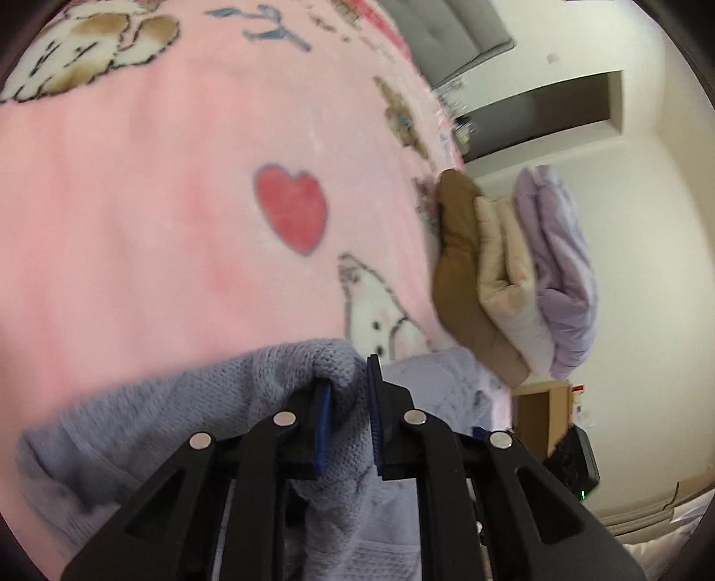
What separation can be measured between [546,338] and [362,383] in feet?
1.313

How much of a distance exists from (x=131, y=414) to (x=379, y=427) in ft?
0.319

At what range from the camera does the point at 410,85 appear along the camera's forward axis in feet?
1.990

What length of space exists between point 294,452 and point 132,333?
97 mm

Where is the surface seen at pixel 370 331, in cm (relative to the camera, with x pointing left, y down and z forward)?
(-1.5, 3.0, 24.7)

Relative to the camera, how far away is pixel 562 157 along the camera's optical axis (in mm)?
1797

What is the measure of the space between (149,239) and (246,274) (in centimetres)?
6.2

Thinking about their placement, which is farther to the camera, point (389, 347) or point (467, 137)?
point (467, 137)

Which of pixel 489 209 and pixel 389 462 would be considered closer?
pixel 389 462

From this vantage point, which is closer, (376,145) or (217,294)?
(217,294)

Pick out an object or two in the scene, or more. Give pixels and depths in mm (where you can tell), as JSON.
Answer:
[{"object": "blanket", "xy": [157, 215], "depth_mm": 114}, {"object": "grey headboard", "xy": [447, 35]}]

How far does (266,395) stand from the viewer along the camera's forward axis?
0.105m

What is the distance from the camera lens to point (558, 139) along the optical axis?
1819 millimetres

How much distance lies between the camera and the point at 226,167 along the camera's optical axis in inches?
5.99

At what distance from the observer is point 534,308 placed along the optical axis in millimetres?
303

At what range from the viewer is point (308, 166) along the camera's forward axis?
0.218m

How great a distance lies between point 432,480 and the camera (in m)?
0.050

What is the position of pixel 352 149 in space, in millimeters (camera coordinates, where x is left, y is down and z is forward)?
(1, -172, 284)
